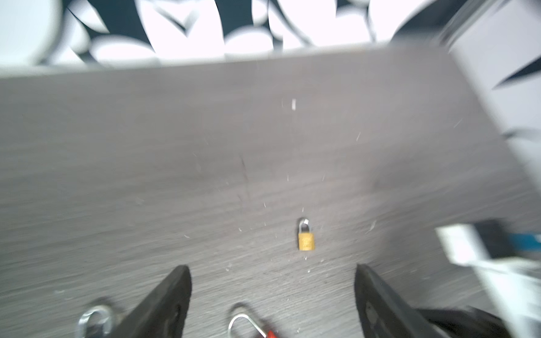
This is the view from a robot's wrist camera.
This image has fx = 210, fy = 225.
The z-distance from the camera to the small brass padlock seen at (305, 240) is 271mm.
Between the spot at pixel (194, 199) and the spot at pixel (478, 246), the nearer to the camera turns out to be the spot at pixel (478, 246).
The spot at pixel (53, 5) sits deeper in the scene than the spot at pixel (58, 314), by 54mm.
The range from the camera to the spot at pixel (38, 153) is 275mm.
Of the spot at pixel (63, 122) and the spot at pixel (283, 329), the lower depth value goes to the spot at pixel (283, 329).
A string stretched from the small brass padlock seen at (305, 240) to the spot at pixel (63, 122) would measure 376mm.
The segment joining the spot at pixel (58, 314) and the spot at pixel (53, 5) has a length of 369mm.
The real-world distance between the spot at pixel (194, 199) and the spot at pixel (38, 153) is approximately 216mm.
